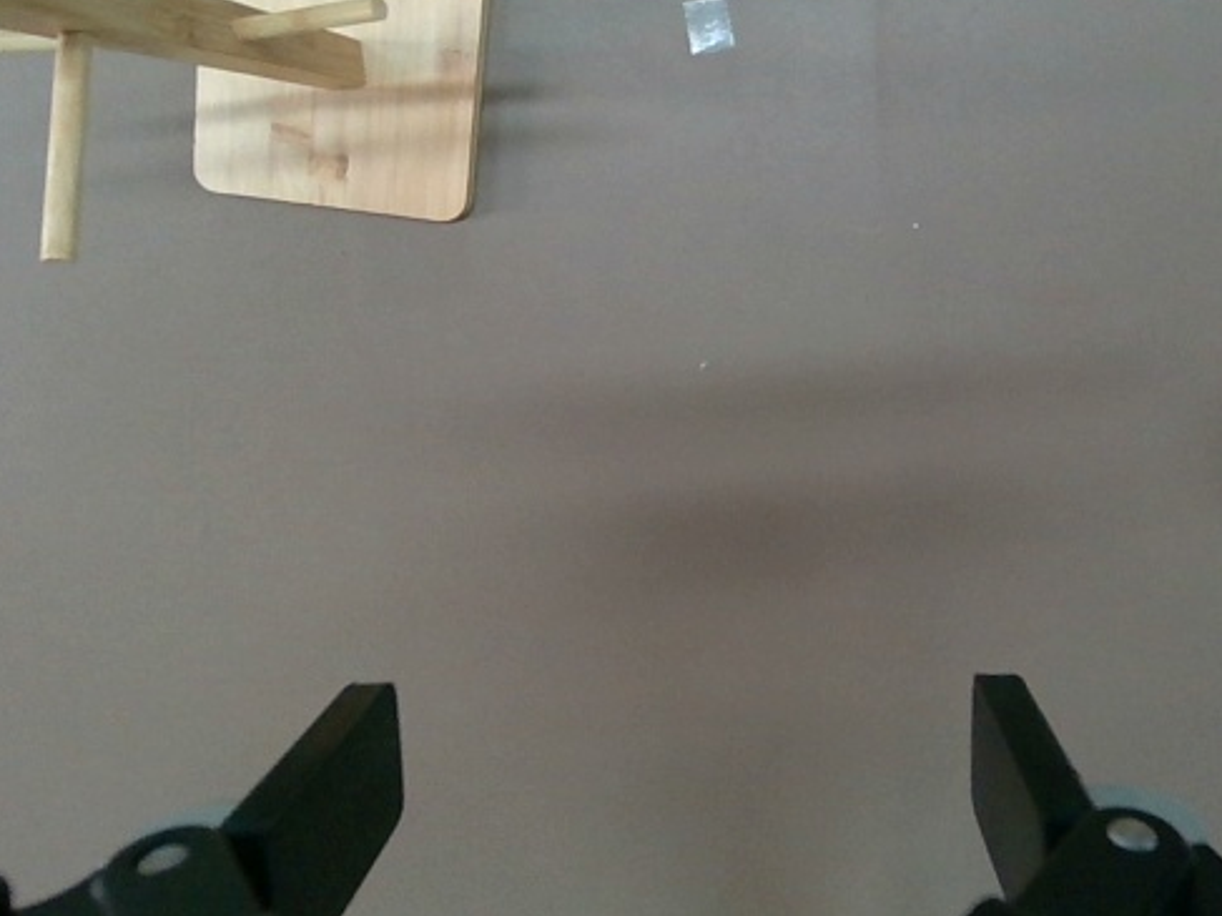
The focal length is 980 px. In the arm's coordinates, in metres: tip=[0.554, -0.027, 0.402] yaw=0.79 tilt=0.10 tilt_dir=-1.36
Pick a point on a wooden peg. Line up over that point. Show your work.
Wooden peg: at (69, 116)
Where the gripper would land: (774, 320)
Gap right in the picture: about -0.231 m
Gap up in the picture: about 0.111 m
Picture right, in the arm's axes = (cos(yaw), sin(yaw)) = (cos(0.79), sin(0.79)) = (0.704, 0.710)
Picture up, in the arm's axes = (-sin(yaw), cos(yaw)) = (-0.710, 0.704)
Move = gap right * picture right + gap up * picture up = -0.231 * (0.704, 0.710) + 0.111 * (-0.710, 0.704) = (-0.241, -0.086) m
Target = tip + move = (0.554, -0.027) + (-0.241, -0.086) = (0.313, -0.113) m
Length of the move = sqrt((-0.241)^2 + (-0.086)^2) = 0.256 m
Lined up before the move (within 0.02 m)? 0.256 >= 0.02, so no
